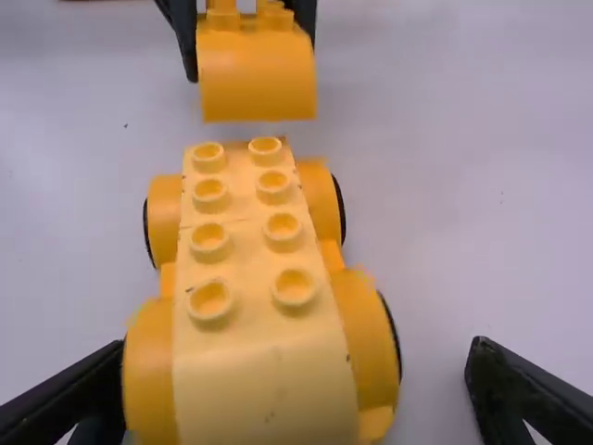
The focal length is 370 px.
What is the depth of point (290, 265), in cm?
7.8
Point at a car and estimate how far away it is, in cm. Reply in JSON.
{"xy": [245, 242], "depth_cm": 8.2}
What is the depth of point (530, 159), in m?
0.171
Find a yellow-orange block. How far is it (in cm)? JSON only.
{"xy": [258, 79], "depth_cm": 9.8}
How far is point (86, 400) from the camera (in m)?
0.074
